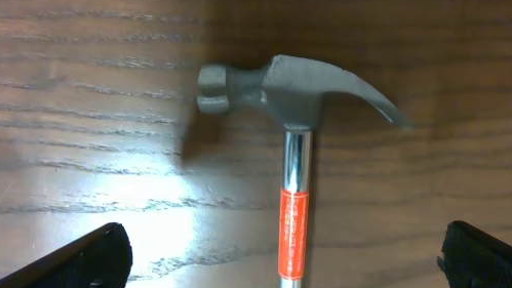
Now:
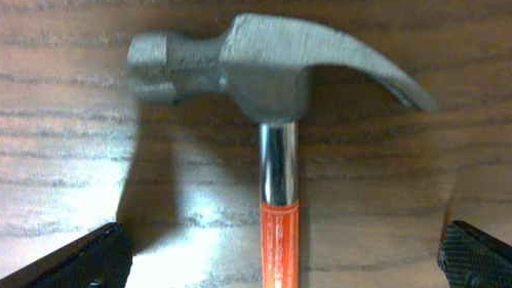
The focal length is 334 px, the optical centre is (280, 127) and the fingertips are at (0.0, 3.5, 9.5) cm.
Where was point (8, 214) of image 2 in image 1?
[80, 195]
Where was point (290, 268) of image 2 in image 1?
[301, 240]
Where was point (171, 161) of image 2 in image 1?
[212, 157]
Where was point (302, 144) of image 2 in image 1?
[314, 147]
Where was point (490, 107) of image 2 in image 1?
[450, 126]
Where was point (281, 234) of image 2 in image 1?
[296, 214]
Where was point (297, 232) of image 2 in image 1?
[307, 213]
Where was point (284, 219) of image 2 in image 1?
[299, 203]
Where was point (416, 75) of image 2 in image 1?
[397, 101]
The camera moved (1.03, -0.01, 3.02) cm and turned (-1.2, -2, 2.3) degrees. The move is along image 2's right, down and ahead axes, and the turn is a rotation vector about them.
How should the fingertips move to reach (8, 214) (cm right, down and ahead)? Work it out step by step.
Same point in image 1: (80, 195)
Lens distortion: small
Without the rotation = (80, 195) rotated by (1.2, 2, -2.3) degrees = (99, 194)
Disparity in x = 99 − 8 = 91 px
Pixels from centre = 99 − 280 = -181 px
Depth = (focal length × move right − pixels from centre × move ahead) ÷ disparity = (334 × 1.03 − (-181) × 3.02) ÷ 91 = (344.02 − (-546.62)) ÷ 91 = 890.64 ÷ 91 = 9.8 cm
Right of the camera = (x − centre x) × depth ÷ focal length = (8 − 280) × 9.8 ÷ 334 = -8.0 cm
Down from the camera = (y − centre y) × depth ÷ focal length = (214 − 127) × 9.8 ÷ 334 = 2.6 cm
From the fingertips = (right, down, depth) − fingertips = (-8.0, 2.6, 9.8) − (0.0, 3.5, 9.5) = (-8.0, -0.9, 0.3) cm
Between the fingers? no
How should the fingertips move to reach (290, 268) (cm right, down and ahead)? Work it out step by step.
Same point in image 1: (301, 240)
Lens distortion: small
Without the rotation = (301, 240) rotated by (1.2, 2, -2.3) degrees = (317, 231)
Disparity in y = 231 − 268 = -37 px
Pixels from centre = 231 − 127 = 104 px
Depth = (focal length × move down − pixels from centre × move ahead) ÷ disparity = (334 × (-0.01) − 104 × 3.02) ÷ (-37) = (-3.34 − 314.08) ÷ (-37) = -317.42 ÷ (-37) = 8.6 cm
Right of the camera = (x − centre x) × depth ÷ focal length = (290 − 280) × 8.6 ÷ 334 = 0.3 cm
Down from the camera = (y − centre y) × depth ÷ focal length = (268 − 127) × 8.6 ÷ 334 = 3.6 cm
From the fingertips = (right, down, depth) − fingertips = (0.3, 3.6, 8.6) − (0.0, 3.5, 9.5) = (0.3, 0.1, -0.9) cm
Between the fingers? yes
